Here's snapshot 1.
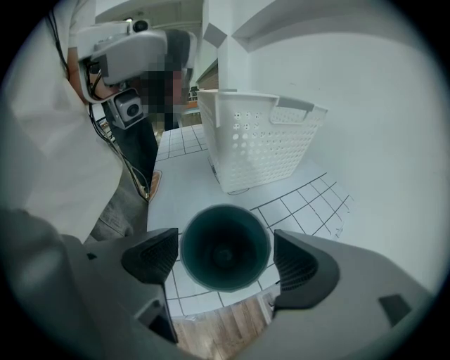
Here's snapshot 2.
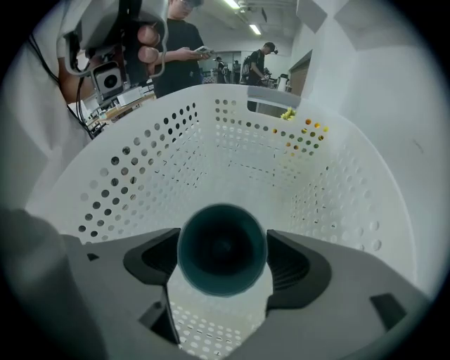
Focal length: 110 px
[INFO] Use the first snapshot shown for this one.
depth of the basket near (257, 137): 16.1 cm
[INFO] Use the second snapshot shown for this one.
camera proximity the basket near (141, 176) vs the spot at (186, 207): The basket near (141, 176)
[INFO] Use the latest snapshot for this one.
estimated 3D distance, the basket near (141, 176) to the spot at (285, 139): 22.8 cm
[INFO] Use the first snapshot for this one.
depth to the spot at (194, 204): 24.5 cm
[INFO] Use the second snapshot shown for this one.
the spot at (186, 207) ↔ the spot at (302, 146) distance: 26.9 cm
